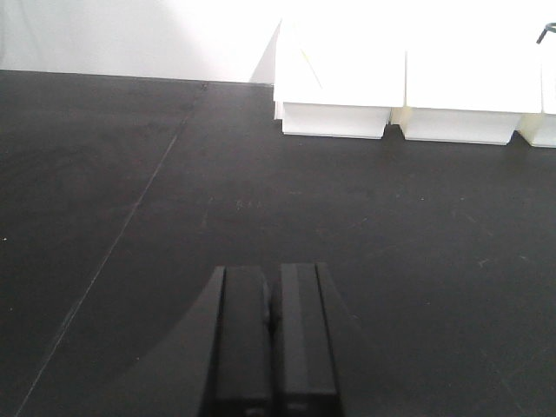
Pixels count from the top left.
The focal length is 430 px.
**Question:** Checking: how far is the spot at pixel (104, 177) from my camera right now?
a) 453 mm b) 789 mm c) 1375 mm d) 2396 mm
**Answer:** a

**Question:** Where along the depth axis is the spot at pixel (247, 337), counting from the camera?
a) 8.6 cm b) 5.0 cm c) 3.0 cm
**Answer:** a

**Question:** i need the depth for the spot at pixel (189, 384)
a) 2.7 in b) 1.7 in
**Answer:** a

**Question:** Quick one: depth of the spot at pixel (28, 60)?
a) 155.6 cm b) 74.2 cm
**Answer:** b

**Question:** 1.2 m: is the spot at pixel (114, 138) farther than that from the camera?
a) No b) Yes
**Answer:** a

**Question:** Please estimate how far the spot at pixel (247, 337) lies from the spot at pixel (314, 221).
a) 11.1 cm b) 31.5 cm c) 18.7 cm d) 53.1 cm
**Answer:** b

